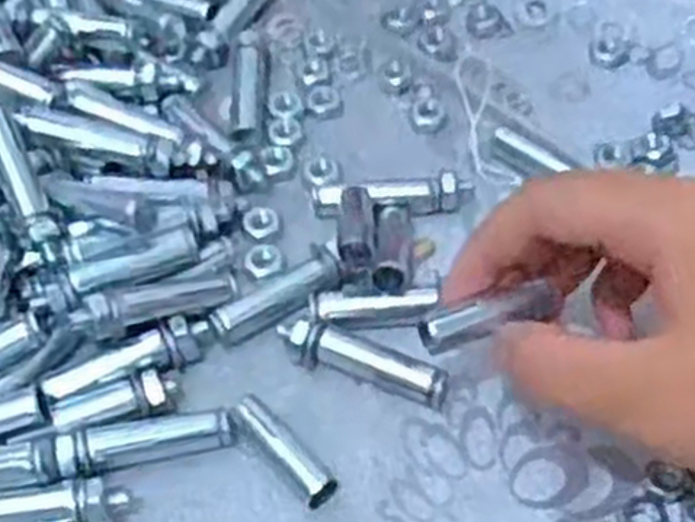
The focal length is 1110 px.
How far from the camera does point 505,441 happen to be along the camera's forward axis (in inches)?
13.08

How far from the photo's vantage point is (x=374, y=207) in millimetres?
377

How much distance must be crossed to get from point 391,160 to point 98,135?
0.339 ft

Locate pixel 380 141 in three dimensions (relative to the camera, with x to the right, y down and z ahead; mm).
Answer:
(12, -44, 408)

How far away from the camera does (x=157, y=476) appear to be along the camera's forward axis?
32.3cm

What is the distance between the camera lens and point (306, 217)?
1.276 ft

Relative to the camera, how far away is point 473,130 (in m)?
0.40

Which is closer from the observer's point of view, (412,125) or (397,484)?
(397,484)

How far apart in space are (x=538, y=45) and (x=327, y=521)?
0.21 metres

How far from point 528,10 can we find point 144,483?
0.811ft

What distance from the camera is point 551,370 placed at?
28.2 centimetres

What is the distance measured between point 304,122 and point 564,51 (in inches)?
4.26

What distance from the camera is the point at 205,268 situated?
36.1 centimetres

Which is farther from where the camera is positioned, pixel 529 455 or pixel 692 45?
pixel 692 45

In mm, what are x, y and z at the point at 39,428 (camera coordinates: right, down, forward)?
(-91, 49, 327)

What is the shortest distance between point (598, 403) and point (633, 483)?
0.175 ft

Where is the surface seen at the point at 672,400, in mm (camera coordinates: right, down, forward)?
(80, 34, 270)

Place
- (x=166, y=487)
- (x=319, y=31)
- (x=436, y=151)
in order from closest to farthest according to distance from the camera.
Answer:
(x=166, y=487), (x=436, y=151), (x=319, y=31)

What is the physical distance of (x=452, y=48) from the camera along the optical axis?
1.425 ft

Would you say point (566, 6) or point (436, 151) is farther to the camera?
point (566, 6)

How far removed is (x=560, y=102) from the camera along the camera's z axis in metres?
0.42

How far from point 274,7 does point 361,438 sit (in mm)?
201

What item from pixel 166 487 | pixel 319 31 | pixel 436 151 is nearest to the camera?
pixel 166 487
